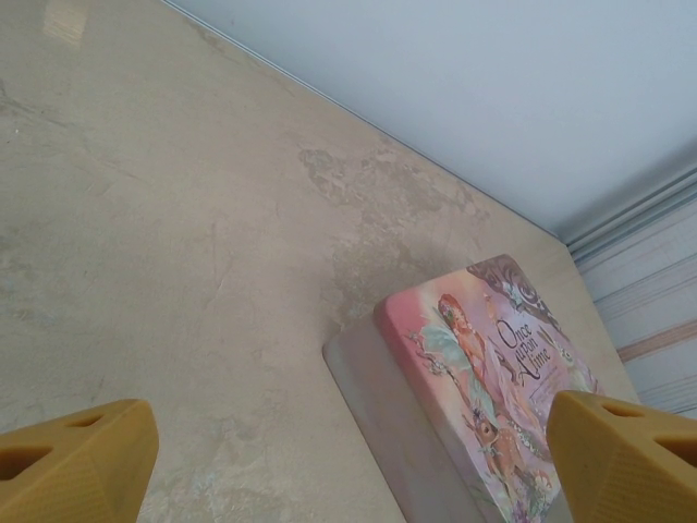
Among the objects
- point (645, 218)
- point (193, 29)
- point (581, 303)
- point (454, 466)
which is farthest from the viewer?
point (645, 218)

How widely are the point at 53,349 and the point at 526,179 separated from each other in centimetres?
85.3

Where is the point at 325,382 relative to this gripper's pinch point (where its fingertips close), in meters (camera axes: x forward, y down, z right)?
(0.243, 0.064, -0.016)

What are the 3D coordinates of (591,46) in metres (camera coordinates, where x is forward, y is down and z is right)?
(0.643, -0.325, 0.380)

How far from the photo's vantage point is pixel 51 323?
242 mm

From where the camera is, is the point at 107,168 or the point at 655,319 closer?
the point at 107,168

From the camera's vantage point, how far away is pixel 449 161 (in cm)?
81.3

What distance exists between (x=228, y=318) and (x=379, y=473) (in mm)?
165

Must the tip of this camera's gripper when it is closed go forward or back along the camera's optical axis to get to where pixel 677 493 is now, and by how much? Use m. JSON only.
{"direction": "back", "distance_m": 0.035}

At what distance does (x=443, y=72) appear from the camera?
669 millimetres

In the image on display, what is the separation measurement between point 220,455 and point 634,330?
0.826 m

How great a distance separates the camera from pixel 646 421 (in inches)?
2.95

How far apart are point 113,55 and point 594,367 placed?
75.0 cm

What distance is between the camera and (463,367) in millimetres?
311

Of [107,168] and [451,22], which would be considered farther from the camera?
[451,22]

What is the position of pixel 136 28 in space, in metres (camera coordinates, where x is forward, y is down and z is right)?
(0.425, -0.233, -0.210)

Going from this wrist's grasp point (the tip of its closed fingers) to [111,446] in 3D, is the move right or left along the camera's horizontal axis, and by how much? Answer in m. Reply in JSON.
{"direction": "left", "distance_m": 0.044}

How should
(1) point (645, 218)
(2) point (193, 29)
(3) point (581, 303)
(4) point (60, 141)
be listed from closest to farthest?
(4) point (60, 141) < (2) point (193, 29) < (3) point (581, 303) < (1) point (645, 218)

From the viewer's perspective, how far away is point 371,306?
418 mm

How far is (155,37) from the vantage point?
1.430 ft

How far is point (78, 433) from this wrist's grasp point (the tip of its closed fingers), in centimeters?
5.2

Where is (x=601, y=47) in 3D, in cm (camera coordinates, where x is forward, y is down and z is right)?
(64.5, -32.5, 39.6)

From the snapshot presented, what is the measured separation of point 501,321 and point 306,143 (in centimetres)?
29.3

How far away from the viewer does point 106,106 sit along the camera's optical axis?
0.349m

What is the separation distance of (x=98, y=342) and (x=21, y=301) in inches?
1.85

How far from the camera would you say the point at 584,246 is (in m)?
0.927

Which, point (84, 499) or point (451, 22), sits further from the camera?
point (451, 22)
